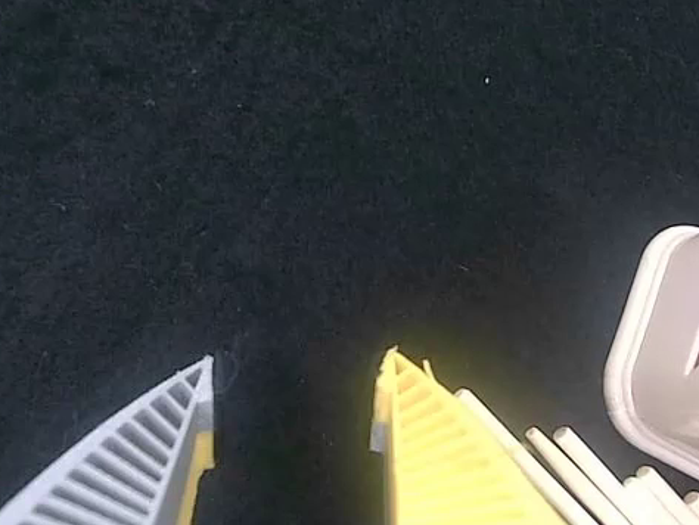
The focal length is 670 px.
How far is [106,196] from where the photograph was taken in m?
0.163

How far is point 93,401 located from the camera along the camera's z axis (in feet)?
0.504

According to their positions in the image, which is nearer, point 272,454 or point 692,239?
point 272,454

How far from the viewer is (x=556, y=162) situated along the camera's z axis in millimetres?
210

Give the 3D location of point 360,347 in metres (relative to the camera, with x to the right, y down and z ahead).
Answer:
(0.003, 0.023, 0.178)

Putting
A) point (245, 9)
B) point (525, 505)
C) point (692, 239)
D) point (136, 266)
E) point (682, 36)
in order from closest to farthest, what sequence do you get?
1. point (525, 505)
2. point (136, 266)
3. point (245, 9)
4. point (692, 239)
5. point (682, 36)

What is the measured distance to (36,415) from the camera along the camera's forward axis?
14.9cm

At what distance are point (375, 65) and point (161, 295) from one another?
3.53 inches

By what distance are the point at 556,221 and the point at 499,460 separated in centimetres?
11.7

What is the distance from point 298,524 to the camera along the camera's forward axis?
165mm

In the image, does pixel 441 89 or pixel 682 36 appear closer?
pixel 441 89

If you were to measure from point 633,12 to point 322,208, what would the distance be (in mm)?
129

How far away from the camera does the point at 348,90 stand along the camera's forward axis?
0.625 ft

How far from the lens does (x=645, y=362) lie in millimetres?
192

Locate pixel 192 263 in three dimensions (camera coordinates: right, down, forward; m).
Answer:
(-0.040, 0.000, 0.167)

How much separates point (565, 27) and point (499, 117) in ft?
0.134

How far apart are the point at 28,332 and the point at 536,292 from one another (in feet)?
0.450

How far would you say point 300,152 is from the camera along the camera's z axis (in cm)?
18.2

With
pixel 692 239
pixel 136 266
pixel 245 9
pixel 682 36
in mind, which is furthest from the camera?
pixel 682 36

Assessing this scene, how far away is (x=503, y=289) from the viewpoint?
0.195 metres

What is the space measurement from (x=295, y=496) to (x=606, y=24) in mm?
175

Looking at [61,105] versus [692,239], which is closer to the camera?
[61,105]

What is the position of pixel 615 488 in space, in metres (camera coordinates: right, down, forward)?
(0.072, 0.062, 0.189)
